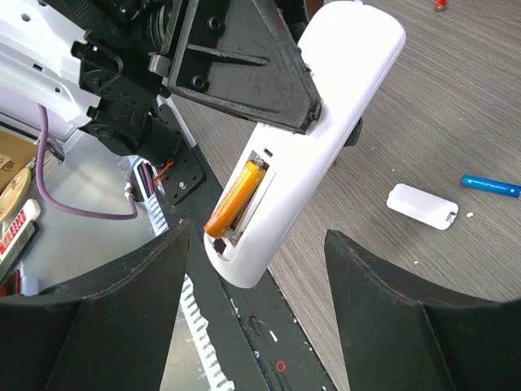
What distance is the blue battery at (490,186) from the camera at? 26.7cm.
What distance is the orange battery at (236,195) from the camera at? 15.3cm.
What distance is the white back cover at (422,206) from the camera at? 29.3cm.
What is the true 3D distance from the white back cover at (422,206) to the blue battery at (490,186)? 5.4cm.
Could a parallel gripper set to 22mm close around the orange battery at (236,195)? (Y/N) Y.
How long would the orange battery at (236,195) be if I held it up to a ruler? 4.2cm.
